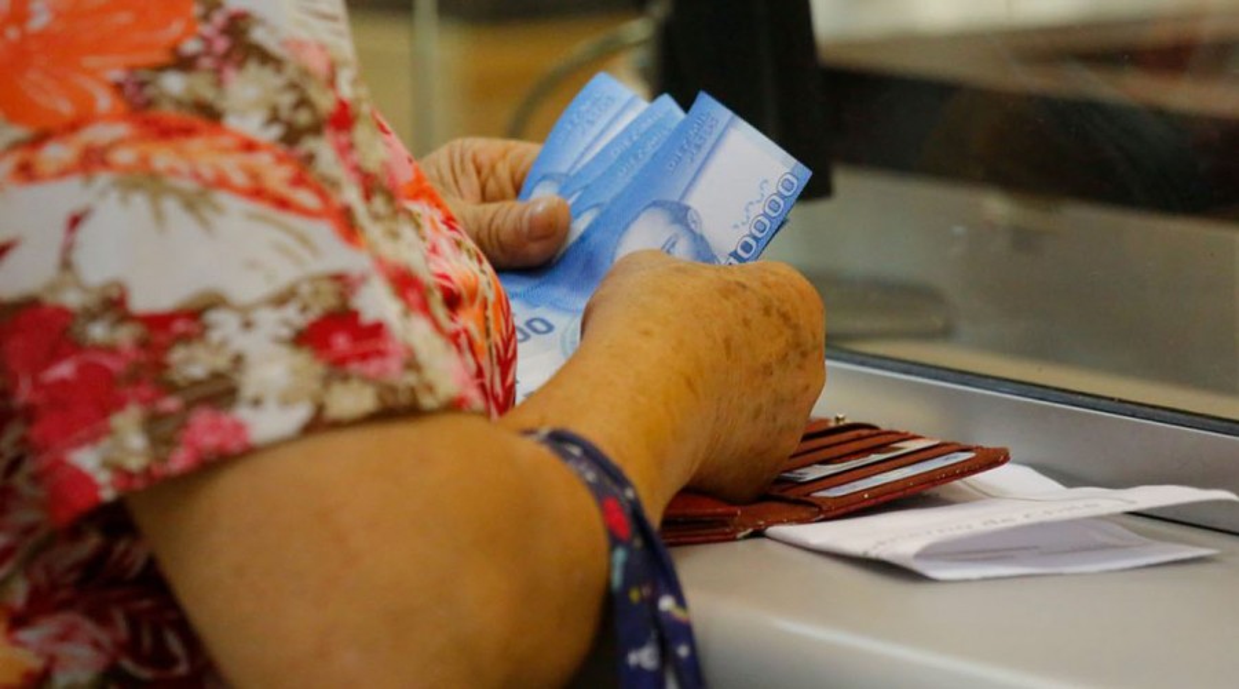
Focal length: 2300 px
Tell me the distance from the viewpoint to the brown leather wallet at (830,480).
1147 mm

